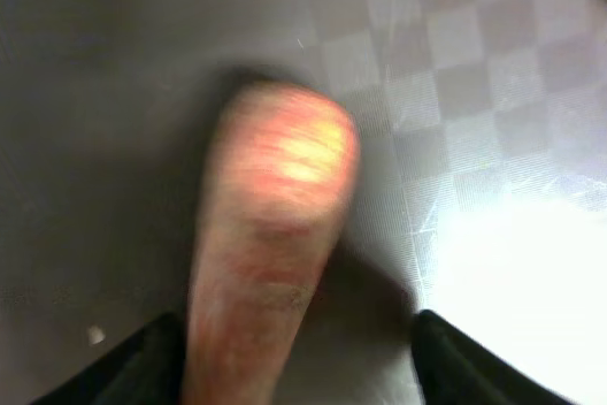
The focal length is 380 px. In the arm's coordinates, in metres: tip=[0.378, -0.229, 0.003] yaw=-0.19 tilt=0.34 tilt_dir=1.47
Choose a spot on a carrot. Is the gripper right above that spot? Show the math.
Carrot: at (279, 178)
Going straight down, the gripper lands at: (290, 330)
Error right in the picture ≈ -0.003 m
Error up in the picture ≈ 0.040 m
Picture right, in the arm's axes = (cos(yaw), sin(yaw)) = (cos(-0.19), sin(-0.19)) = (0.982, -0.189)
Picture up, in the arm's axes = (-sin(yaw), cos(yaw)) = (0.189, 0.982)
Move = error right × picture right + error up × picture up = -0.003 × (0.982, -0.189) + 0.040 × (0.189, 0.982) = (0.005, 0.040) m
Goal = tip + move = (0.378, -0.229) + (0.005, 0.040) = (0.383, -0.189) m
Distance to move = √(0.005² + 0.040²) = 0.040 m
Lined up (within 0.02 m)? 0.040 ≥ 0.02, so no
